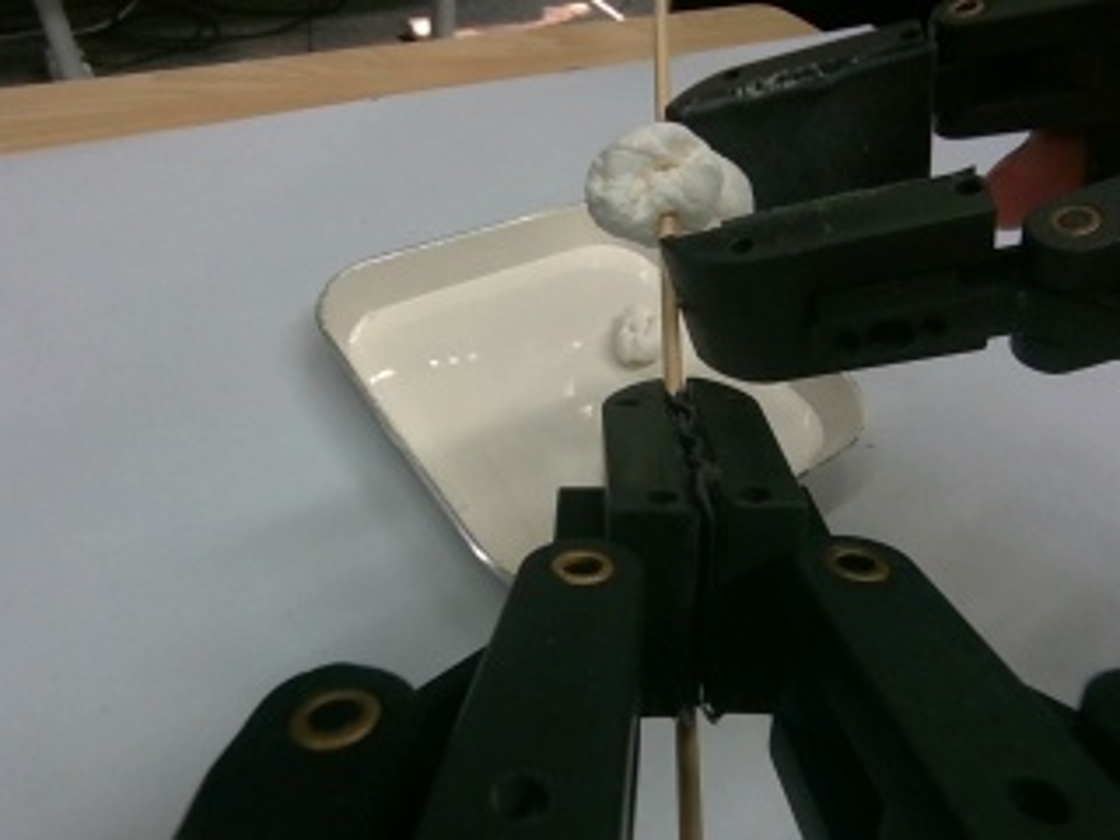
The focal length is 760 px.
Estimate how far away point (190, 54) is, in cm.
162.0
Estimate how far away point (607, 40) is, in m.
0.52
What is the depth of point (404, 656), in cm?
19.7
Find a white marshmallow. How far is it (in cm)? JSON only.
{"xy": [663, 180], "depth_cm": 11.3}
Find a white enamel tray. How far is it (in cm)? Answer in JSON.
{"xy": [481, 428], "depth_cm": 25.0}
